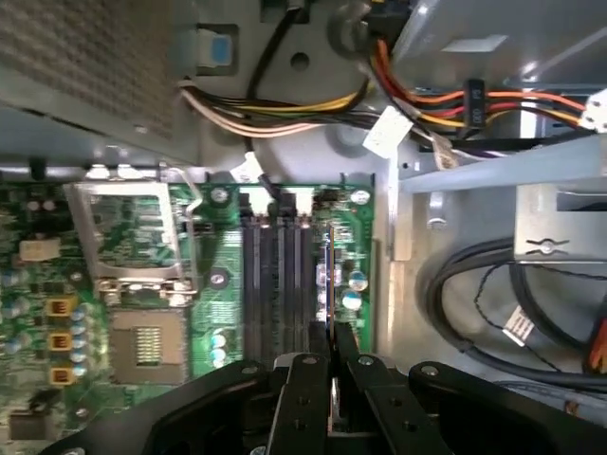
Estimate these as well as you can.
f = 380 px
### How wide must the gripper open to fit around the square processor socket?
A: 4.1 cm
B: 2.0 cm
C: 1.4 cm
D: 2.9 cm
A: 4.1 cm

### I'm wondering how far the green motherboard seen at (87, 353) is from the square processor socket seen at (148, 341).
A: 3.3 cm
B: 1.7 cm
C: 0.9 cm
A: 3.3 cm

